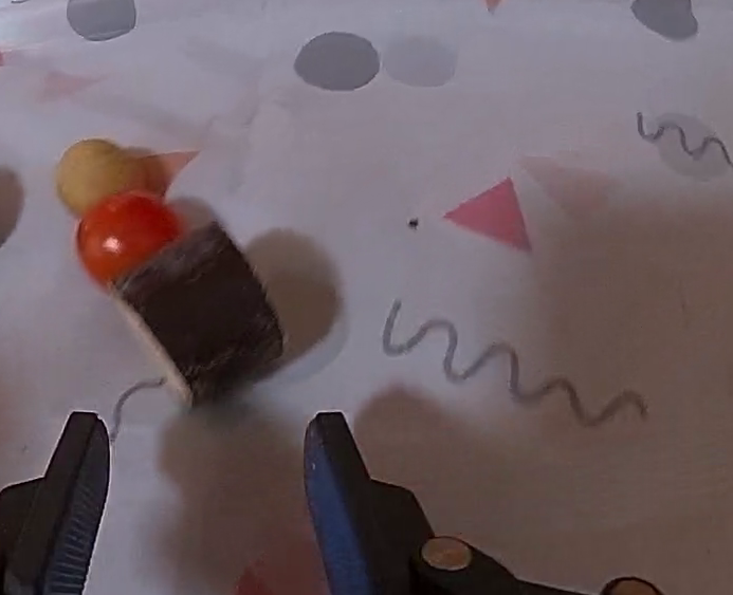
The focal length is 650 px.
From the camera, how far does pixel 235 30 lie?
0.766ft

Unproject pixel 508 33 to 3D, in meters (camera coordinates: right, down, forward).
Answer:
(0.058, -0.098, 0.231)

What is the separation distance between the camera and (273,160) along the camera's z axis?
19.7 centimetres

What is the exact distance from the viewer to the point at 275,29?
23.3 centimetres

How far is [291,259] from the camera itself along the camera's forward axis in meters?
0.175

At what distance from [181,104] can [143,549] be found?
0.151m

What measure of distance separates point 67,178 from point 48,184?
1.08 inches

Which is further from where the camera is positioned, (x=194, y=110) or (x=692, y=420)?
(x=194, y=110)

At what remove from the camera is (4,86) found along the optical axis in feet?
0.720

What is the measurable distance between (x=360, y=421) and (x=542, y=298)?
0.190 ft

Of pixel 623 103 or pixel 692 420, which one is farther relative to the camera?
pixel 623 103

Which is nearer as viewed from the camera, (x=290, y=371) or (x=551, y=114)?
(x=290, y=371)

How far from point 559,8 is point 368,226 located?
0.130 meters

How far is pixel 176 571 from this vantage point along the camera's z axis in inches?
4.90

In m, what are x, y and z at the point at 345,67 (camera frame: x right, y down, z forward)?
(-0.005, -0.081, 0.223)

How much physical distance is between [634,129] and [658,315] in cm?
7.3

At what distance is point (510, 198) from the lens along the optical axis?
0.187 meters

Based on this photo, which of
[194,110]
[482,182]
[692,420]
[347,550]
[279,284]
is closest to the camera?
[347,550]

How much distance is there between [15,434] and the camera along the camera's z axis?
140 mm

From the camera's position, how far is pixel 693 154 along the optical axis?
0.196 m

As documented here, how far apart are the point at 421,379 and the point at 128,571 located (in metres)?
0.079

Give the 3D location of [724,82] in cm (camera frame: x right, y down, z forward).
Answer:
(14.3, -7.7, 21.5)

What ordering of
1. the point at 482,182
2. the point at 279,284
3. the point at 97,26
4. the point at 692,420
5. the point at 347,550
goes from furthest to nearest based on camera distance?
the point at 97,26 > the point at 482,182 > the point at 279,284 > the point at 692,420 > the point at 347,550
